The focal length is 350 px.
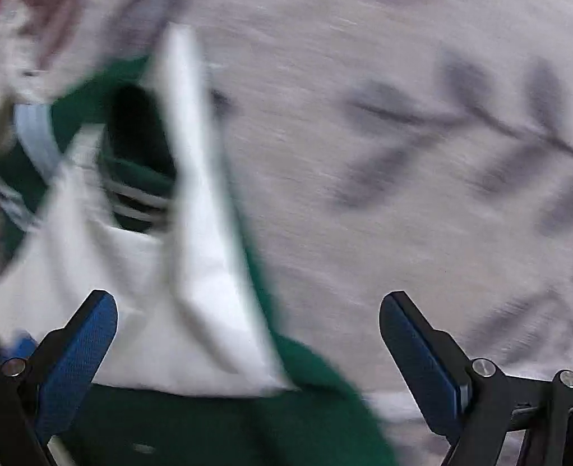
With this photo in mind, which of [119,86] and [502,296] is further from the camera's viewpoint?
[119,86]

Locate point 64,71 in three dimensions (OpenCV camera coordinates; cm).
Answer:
(-27.3, -19.7, 33.0)

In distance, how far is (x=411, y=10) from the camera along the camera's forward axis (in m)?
0.175

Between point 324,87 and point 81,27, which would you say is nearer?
point 324,87

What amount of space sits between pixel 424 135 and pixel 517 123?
6.0 centimetres

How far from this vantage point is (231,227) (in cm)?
24.3

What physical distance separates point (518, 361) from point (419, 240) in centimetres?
11.0

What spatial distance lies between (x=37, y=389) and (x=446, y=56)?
23.8 centimetres

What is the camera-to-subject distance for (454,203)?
7.32 inches

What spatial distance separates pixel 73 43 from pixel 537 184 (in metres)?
0.483

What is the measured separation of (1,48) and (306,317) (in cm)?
50.3

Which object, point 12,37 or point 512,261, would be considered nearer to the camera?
point 512,261

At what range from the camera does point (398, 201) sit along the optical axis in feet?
0.654

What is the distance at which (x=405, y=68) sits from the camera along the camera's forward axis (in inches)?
7.27

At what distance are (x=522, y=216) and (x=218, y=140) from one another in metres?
0.213

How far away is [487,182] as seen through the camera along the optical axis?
176mm

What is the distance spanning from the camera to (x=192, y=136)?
0.717ft

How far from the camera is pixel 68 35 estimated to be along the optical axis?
12.73 inches

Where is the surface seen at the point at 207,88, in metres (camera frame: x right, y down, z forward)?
(-0.060, -0.110, 0.244)

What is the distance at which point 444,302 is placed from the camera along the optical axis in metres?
0.194

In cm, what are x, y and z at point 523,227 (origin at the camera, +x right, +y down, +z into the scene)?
(14.1, 0.1, 17.0)
